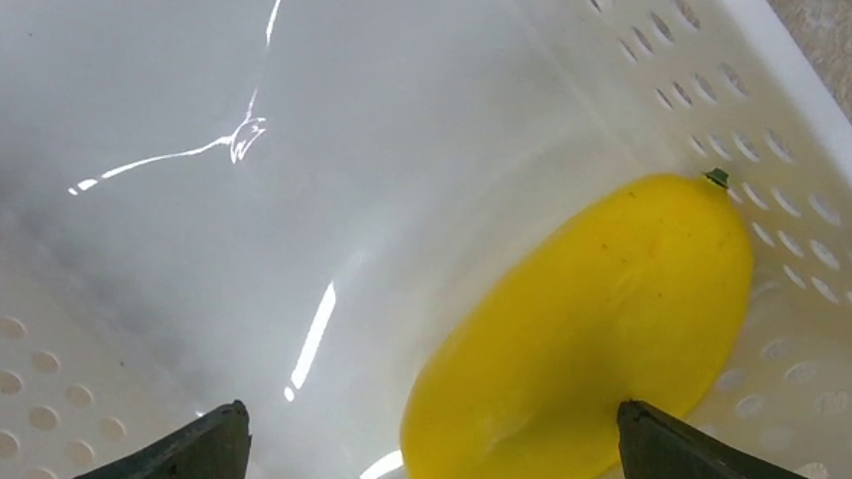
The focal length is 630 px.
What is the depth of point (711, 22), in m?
0.104
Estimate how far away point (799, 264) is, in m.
0.155
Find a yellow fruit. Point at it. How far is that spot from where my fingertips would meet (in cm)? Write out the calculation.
Where the fingertips would meet: pixel (432, 432), depth ≈ 14.8 cm
Yellow fruit: pixel (603, 327), depth ≈ 14.6 cm
Ahead = object depth − fingertip depth = 14.6 − 14.8 = -0.2 cm
Right of the fingertips ≈ 3.9 cm
Down from the fingertips ≈ -2.5 cm
Total distance = √(ahead² + right² + down²) = √((-0.2)² + 3.9² + (-2.5)²) = 4.6 cm
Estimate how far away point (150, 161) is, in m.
0.200
